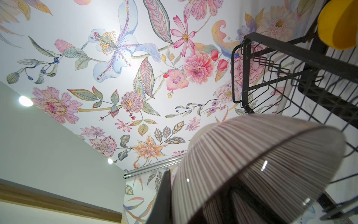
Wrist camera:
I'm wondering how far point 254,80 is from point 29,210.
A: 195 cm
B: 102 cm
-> A: 195 cm
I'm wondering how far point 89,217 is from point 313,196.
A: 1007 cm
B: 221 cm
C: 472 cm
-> B: 221 cm
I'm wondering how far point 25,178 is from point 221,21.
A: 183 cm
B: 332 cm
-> A: 183 cm
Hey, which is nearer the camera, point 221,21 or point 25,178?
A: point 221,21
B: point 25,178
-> A: point 221,21
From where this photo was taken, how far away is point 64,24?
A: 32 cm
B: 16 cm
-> A: 32 cm
